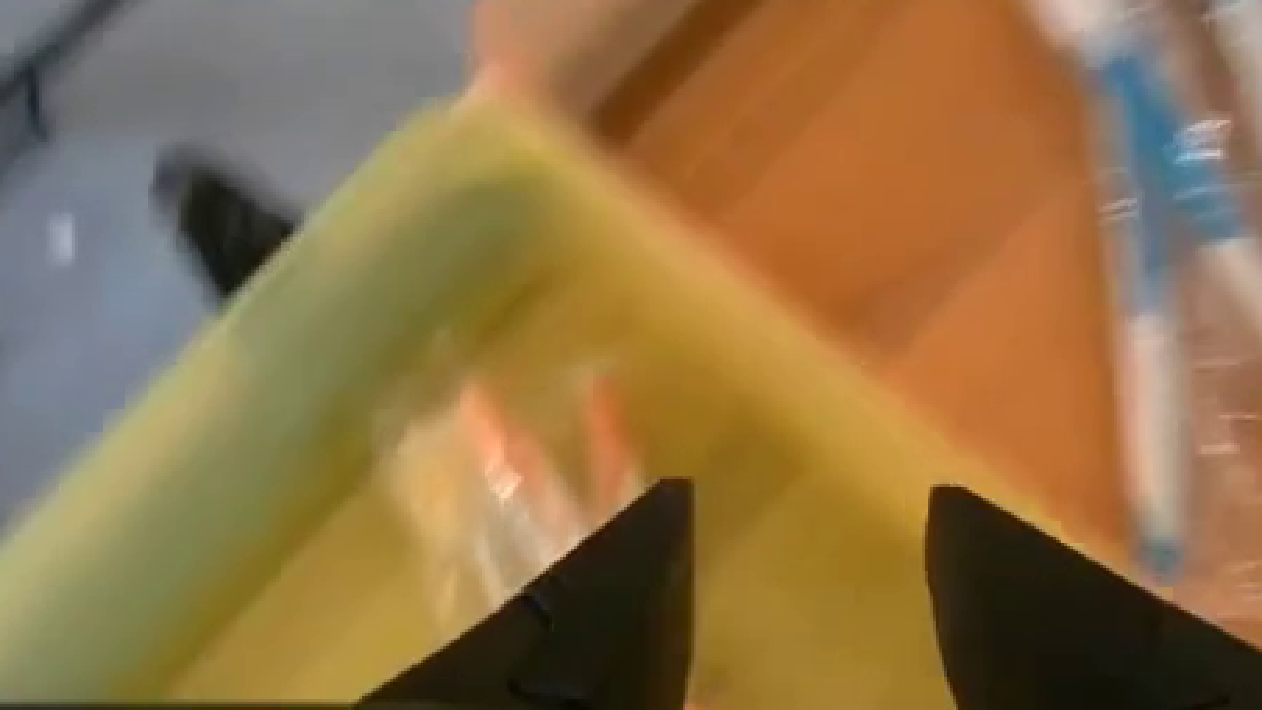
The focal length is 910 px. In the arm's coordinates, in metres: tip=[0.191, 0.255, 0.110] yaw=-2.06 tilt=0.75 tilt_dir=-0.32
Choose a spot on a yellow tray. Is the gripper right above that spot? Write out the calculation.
Yellow tray: pixel (366, 318)
Where the gripper would land: (849, 635)
Offset right in the picture: about -0.098 m
Offset up in the picture: about 0.061 m
Picture right, in the arm's axes = (cos(yaw), sin(yaw)) = (cos(-2.06), sin(-2.06)) = (-0.470, -0.883)
Picture up, in the arm's axes = (-sin(yaw), cos(yaw)) = (0.883, -0.470)
Move = offset right * picture right + offset up * picture up = -0.098 * (-0.470, -0.883) + 0.061 * (0.883, -0.470) = (0.100, 0.058) m
New position = tip + move = (0.191, 0.255) + (0.100, 0.058) = (0.291, 0.313) m
Length of the move = sqrt(0.100^2 + 0.058^2) = 0.116 m
Lined up (within 0.02 m)? 0.116 >= 0.02, so no
